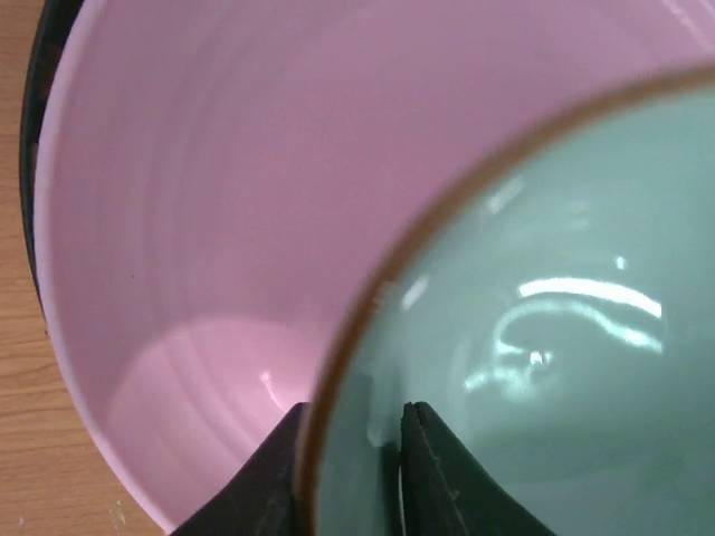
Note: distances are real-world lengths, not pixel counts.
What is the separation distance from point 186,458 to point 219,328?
0.106ft

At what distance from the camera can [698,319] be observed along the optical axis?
118 mm

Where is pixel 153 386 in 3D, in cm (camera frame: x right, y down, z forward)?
(-4.8, 2.8, 10.4)

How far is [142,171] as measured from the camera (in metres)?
0.097

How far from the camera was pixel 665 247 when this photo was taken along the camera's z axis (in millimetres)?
119

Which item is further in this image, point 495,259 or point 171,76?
point 495,259

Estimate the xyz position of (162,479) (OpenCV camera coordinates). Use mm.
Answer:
(-45, 49, 101)

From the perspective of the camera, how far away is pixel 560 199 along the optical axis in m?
0.121

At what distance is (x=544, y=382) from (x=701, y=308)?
45 mm

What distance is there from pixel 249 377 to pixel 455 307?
0.060 metres

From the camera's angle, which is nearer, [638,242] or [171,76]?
[171,76]

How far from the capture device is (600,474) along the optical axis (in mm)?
129

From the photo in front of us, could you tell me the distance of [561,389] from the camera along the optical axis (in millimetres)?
130

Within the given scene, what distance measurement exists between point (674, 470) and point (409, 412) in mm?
97

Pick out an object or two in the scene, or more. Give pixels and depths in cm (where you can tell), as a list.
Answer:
- bowl [536,336]: 12.7 cm
- pink plate [225,223]

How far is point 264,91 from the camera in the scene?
102 millimetres

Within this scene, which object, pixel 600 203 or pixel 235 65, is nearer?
pixel 235 65

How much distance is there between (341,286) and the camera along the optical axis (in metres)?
0.131
